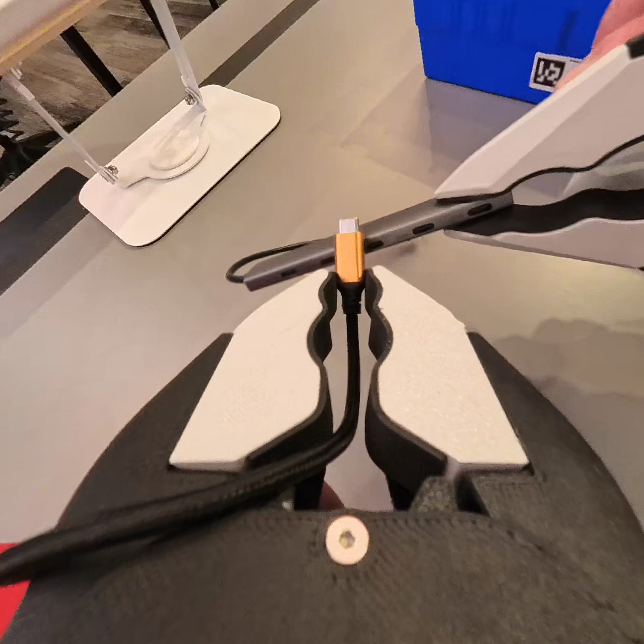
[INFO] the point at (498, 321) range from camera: 226 mm
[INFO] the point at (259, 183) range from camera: 353 mm
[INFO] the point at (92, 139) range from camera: 488 mm
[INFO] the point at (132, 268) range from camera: 355 mm
